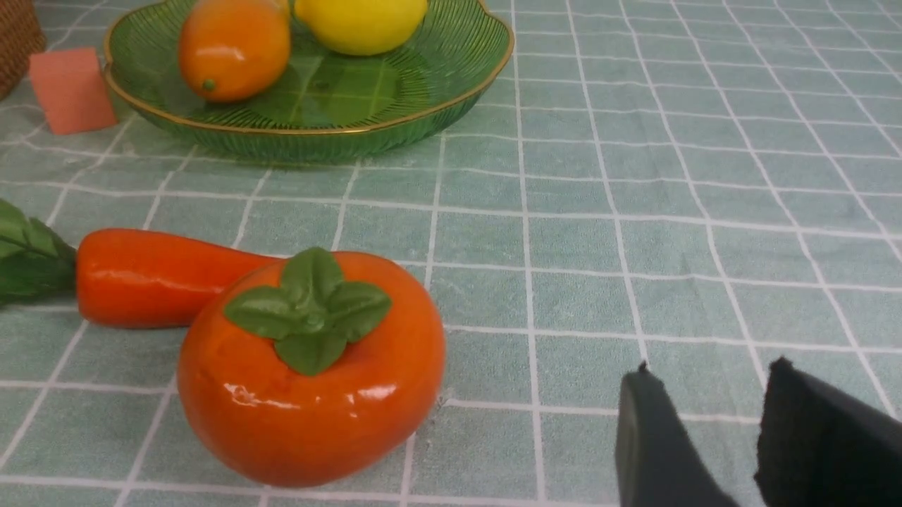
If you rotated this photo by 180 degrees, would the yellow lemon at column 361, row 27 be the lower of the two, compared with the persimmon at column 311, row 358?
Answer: yes
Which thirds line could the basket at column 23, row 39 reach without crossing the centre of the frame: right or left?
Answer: left
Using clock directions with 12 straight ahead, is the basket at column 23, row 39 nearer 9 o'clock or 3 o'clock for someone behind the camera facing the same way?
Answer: 9 o'clock
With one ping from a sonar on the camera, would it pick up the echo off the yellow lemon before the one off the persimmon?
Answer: no
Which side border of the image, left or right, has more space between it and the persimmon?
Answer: right
